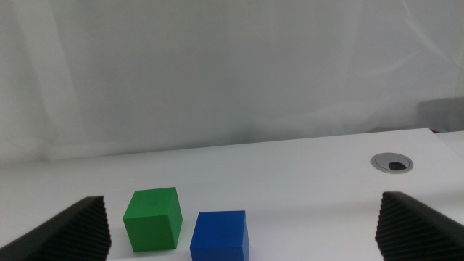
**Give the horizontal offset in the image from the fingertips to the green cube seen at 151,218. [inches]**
Left 3.7in

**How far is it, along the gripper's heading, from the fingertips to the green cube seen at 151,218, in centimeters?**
20.0cm

